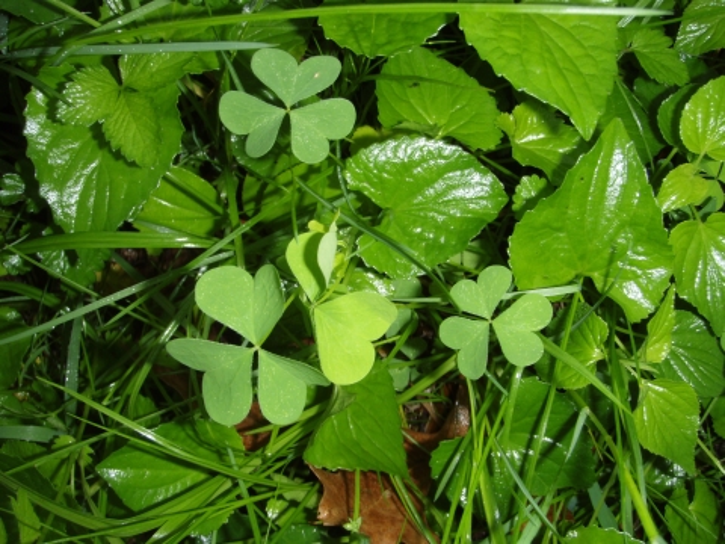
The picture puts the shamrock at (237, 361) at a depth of 0.18 metres.
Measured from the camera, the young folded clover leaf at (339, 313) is 0.17 metres away.
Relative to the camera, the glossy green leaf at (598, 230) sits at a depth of 0.20 metres.
